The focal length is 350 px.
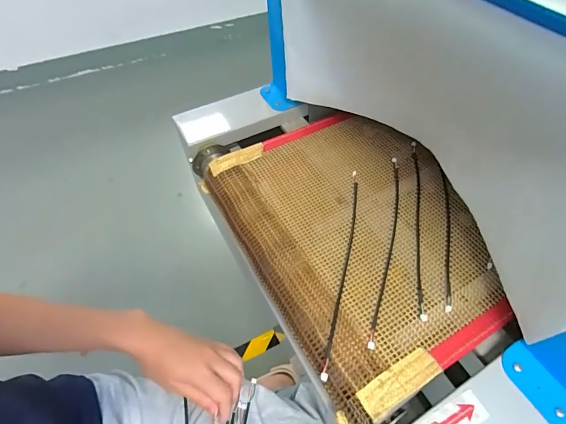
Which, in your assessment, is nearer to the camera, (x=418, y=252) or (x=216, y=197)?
(x=418, y=252)

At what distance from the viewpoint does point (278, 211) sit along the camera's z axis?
471 mm

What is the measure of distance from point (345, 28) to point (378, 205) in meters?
0.22

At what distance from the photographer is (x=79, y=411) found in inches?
14.63

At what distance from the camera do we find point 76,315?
37.4cm

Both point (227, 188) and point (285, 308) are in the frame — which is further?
point (227, 188)

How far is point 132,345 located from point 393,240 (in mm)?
319

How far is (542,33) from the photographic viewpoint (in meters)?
0.20

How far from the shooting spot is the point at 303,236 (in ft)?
1.46

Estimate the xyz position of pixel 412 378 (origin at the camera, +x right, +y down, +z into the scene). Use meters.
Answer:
(0.126, 0.162, 0.334)

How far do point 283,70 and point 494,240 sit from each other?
0.40 meters

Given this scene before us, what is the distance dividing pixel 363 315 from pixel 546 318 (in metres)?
0.17

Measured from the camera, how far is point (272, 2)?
519 mm

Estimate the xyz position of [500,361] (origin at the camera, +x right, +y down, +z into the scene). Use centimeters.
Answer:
(21.1, 14.4, 32.8)

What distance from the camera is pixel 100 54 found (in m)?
1.97

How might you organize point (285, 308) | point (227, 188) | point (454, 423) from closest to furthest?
point (454, 423) → point (285, 308) → point (227, 188)

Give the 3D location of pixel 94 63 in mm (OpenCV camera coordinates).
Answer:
(-1028, -818, 1968)

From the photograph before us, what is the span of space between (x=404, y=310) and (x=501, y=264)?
0.364ft

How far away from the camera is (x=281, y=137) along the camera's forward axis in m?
0.56

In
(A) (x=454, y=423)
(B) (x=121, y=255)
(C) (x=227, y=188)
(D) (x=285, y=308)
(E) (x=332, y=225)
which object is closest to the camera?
(A) (x=454, y=423)

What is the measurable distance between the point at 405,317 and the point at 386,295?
0.03 metres

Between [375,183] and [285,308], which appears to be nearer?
[285,308]

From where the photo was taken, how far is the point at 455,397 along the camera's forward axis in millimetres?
313
